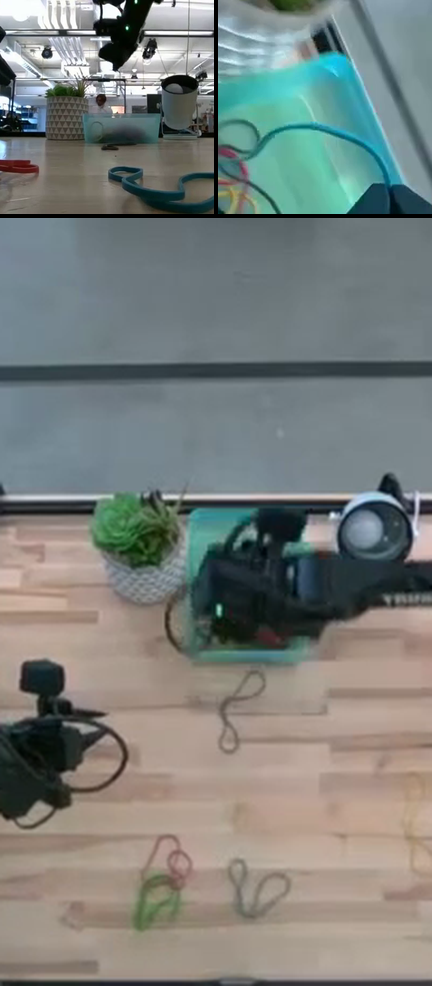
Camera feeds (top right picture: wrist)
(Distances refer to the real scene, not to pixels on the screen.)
Q: how far away is point (335, 124) from point (235, 130)
Reply in plain English.
A: 9.8 centimeters
Q: distance between point (351, 96) and point (284, 179)? Reply in plain English.
A: Close to 9.2 centimeters.
Q: depth of point (420, 28)
Reply in plain English.
A: About 204.0 centimeters.
Q: Determine the distance from point (422, 16) to point (345, 88). Reply in plain English.
A: Looks like 191.9 centimeters.
Q: Depth to point (422, 16), please. Reply in plain English.
A: Point (422, 16) sits about 209.1 centimeters away.
Q: From this vantage point, how far off is point (335, 124)? Reply in plain English.
A: Maybe 35.3 centimeters.
